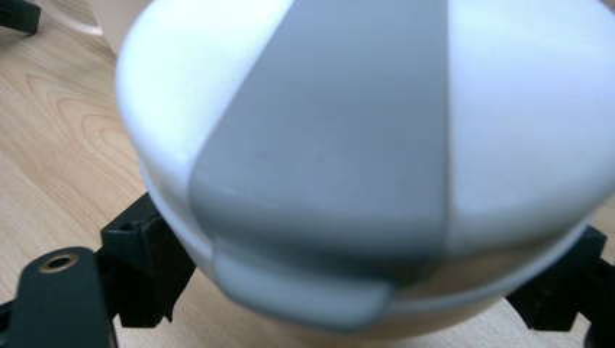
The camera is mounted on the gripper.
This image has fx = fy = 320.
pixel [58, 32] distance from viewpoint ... 270 millimeters.
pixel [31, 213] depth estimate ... 165 millimeters.
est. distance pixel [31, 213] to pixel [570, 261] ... 224 millimeters.
